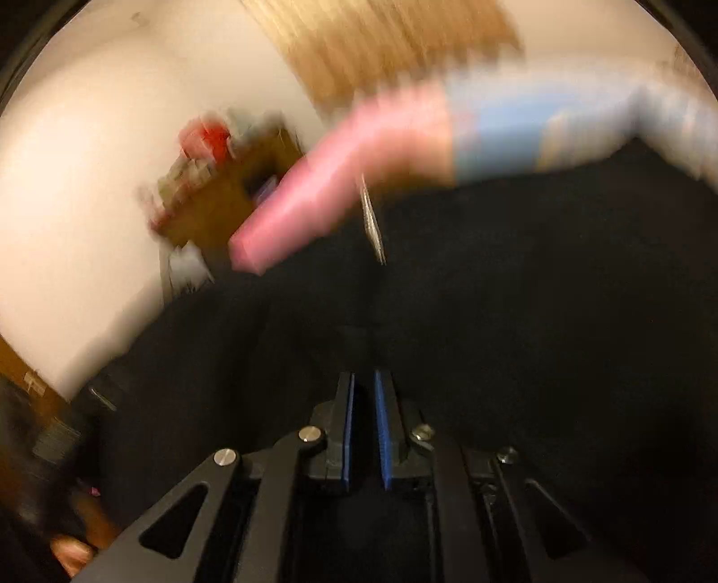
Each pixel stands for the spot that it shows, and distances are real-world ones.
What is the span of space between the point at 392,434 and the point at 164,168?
211.9 cm

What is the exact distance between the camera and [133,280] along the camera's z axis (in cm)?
122.0

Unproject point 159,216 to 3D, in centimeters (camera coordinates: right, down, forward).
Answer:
(-115.3, -52.7, 119.9)

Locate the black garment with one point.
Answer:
(516,292)

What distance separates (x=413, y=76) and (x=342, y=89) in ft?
1.544

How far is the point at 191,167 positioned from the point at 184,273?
2.104 ft

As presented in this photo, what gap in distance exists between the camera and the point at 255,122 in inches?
60.64

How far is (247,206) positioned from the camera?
54.67 inches

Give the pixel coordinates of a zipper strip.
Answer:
[373, 220]

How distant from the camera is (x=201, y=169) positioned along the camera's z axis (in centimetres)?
123.8

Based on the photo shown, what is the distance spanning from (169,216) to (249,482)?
162.6cm

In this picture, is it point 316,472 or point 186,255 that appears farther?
point 186,255

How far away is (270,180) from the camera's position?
1633mm

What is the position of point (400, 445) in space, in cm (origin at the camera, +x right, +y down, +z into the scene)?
(1.1, 4.0, 7.3)

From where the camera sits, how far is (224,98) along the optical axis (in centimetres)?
151.7

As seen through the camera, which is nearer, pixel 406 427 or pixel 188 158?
pixel 406 427

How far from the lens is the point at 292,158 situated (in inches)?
67.86

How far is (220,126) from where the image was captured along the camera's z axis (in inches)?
58.15

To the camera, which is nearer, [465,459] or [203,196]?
[465,459]
